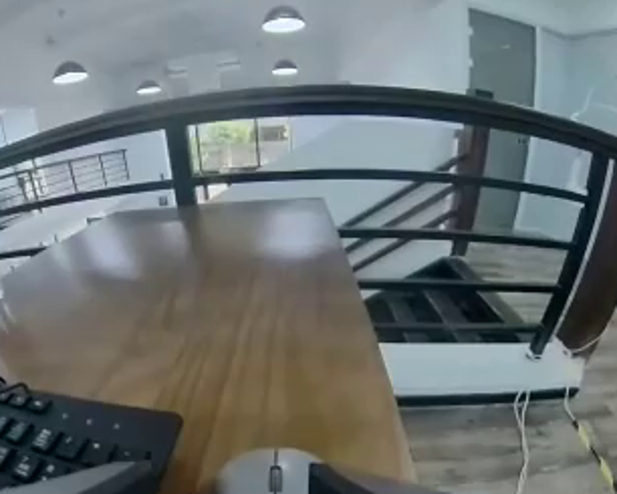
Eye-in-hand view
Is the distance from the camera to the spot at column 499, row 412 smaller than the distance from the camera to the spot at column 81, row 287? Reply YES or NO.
NO

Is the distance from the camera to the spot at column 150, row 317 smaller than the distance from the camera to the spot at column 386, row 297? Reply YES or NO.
YES

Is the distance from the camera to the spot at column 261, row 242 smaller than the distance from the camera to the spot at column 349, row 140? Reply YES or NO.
YES

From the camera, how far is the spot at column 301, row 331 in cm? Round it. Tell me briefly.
Around 26 cm.

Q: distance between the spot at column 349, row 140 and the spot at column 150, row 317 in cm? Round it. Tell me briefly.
Just about 219 cm.

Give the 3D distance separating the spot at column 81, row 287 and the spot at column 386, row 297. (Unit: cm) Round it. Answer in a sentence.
The distance is about 231 cm.

